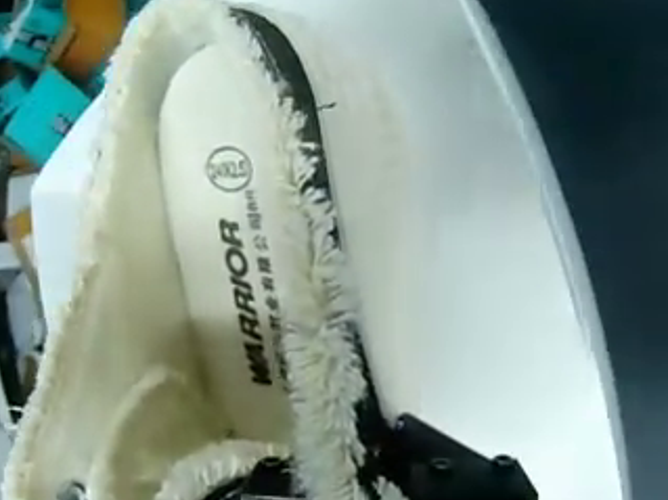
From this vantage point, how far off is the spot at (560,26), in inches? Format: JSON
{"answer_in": 8.2}
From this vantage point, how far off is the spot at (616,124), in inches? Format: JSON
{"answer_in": 7.7}
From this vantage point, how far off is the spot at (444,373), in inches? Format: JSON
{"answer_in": 9.9}
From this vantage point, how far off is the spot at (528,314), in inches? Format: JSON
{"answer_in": 8.9}
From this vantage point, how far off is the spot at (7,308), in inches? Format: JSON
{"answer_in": 58.8}
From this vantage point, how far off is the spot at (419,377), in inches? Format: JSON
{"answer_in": 10.1}
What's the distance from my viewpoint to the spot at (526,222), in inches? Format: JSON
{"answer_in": 8.8}
